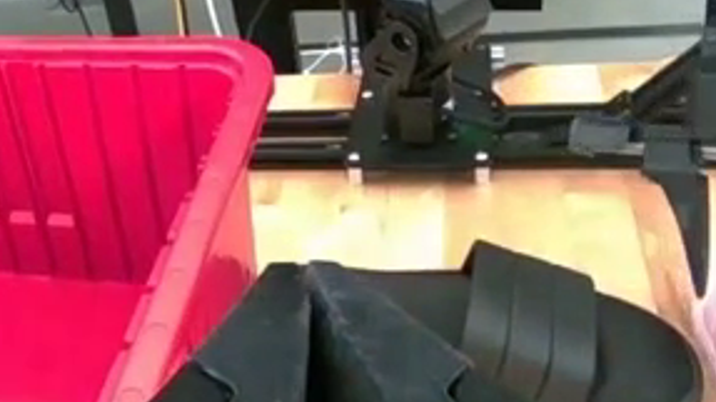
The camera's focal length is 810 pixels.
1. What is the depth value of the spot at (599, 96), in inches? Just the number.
31.5
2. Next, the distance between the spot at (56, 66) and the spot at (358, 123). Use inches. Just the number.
12.6
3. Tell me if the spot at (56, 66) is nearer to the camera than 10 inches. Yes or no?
no
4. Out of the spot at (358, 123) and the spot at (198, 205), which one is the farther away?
spot at (358, 123)
